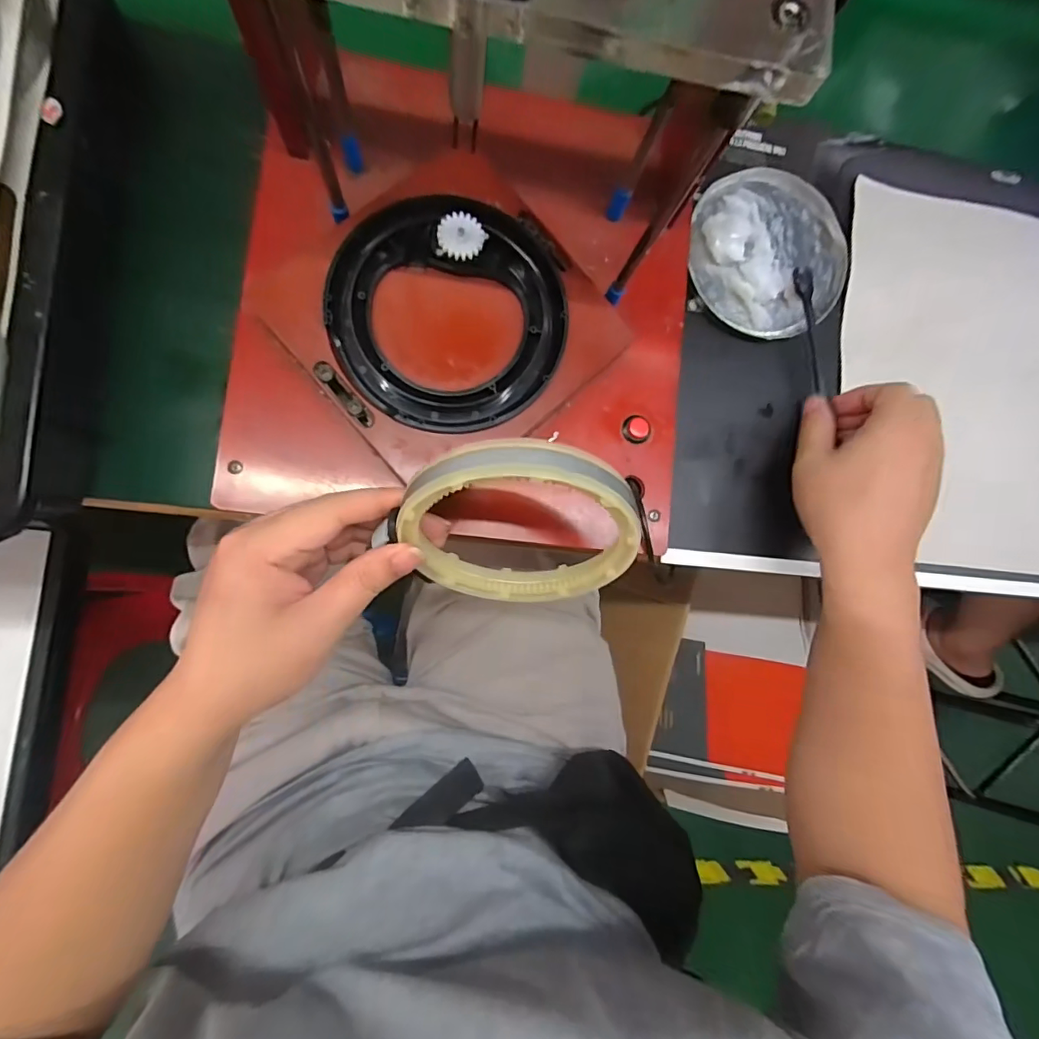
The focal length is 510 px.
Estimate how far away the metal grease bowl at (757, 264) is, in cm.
40.1
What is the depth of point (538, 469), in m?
0.254
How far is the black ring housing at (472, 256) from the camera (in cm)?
28.9
